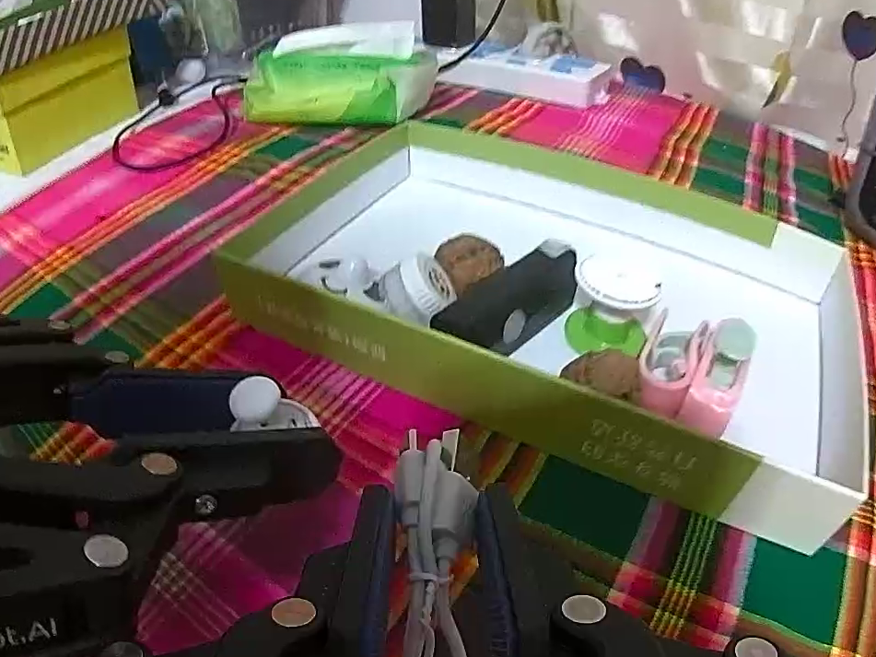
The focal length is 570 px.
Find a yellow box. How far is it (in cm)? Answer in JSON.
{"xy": [10, 125], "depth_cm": 35.4}
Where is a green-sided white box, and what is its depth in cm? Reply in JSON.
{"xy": [788, 471], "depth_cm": 13.2}
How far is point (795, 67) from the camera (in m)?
0.367
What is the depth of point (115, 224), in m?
0.304
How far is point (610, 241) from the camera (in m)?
0.267
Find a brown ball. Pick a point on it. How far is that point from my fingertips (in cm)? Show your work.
Where the fingertips would meet: pixel (434, 516), depth ≈ 12.9 cm
Brown ball: pixel (609, 370), depth ≈ 17.1 cm
Ahead = object depth - fingertip depth = 17.1 - 12.9 = 4.2 cm
Right of the fingertips ≈ 5.5 cm
Down from the fingertips ≈ -3.3 cm
Straight-line distance = sqrt(ahead^2 + right^2 + down^2) = sqrt(4.2^2 + 5.5^2 + (-3.3)^2) = 7.7 cm
